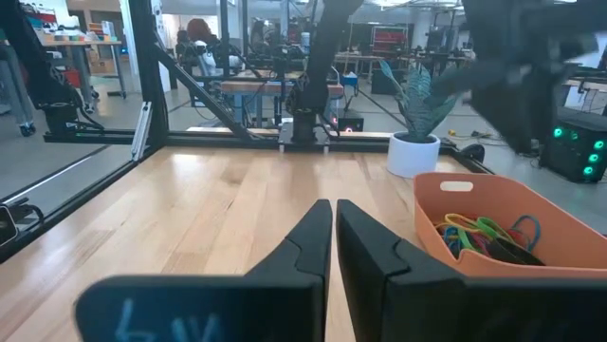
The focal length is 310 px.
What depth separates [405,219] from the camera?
1.556ft

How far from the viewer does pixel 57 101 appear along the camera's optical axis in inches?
29.87

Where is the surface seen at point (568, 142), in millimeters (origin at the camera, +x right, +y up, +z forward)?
(2556, 263, 2920)

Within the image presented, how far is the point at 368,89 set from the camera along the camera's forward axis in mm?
3463

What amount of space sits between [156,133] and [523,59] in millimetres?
730

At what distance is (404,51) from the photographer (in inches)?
128.52

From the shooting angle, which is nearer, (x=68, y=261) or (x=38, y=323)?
(x=38, y=323)

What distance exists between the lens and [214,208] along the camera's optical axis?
48.6cm

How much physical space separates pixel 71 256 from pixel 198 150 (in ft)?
1.36

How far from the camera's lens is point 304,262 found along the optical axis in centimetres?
6.4

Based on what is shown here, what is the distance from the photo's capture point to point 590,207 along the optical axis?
2.35m

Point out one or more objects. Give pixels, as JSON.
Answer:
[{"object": "bin", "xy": [536, 261]}, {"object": "bands", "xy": [479, 231]}]

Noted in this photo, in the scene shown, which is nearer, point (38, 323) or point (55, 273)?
point (38, 323)

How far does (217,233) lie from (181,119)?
0.50m

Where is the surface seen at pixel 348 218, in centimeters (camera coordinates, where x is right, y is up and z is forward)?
(1.4, -1.4, 9.2)

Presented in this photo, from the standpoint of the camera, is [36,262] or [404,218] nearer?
[36,262]

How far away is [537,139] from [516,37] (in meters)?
0.11

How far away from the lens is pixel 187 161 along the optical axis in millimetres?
671
